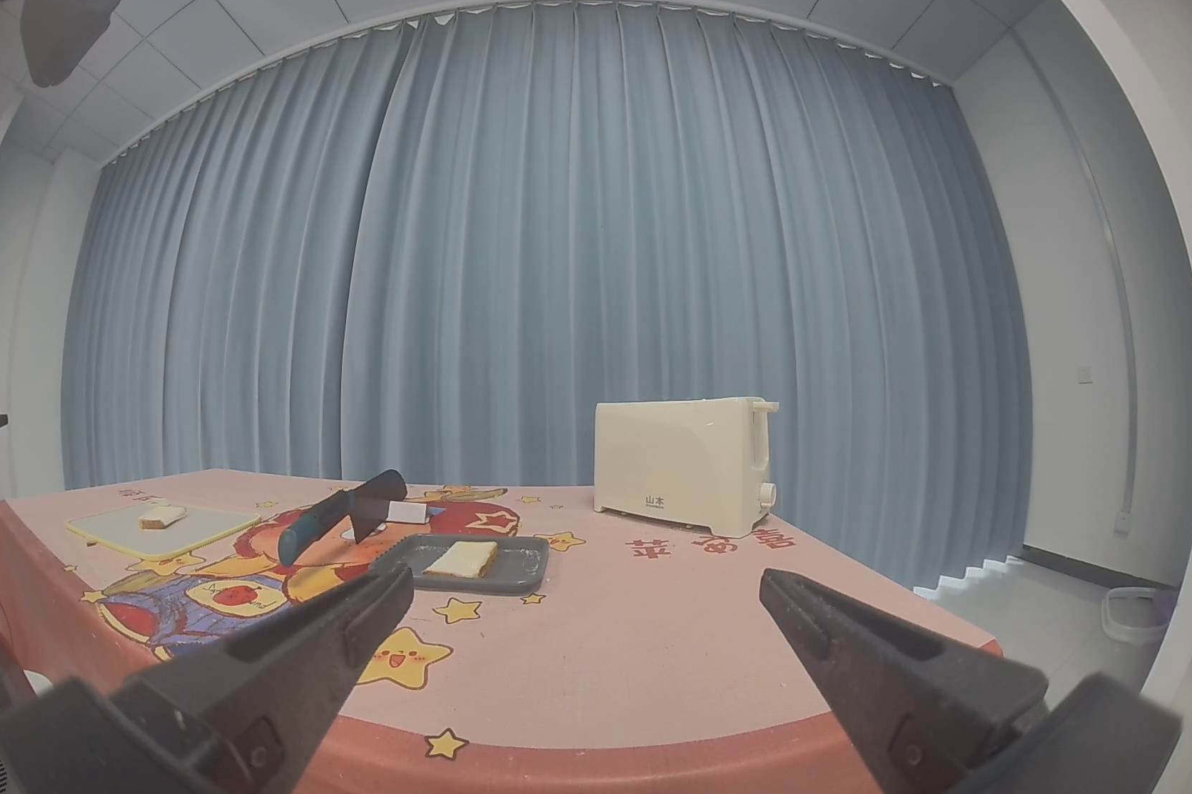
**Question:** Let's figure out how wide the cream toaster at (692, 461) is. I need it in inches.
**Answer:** about 5.9 inches

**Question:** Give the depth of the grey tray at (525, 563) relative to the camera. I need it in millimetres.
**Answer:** about 337 millimetres

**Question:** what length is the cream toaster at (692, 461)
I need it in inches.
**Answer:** about 9.1 inches

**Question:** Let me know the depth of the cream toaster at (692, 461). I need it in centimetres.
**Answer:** about 42.6 centimetres

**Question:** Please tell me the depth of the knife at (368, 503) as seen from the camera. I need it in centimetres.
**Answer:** about 39.5 centimetres

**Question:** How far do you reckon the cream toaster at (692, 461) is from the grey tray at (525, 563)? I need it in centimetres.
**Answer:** about 22.0 centimetres

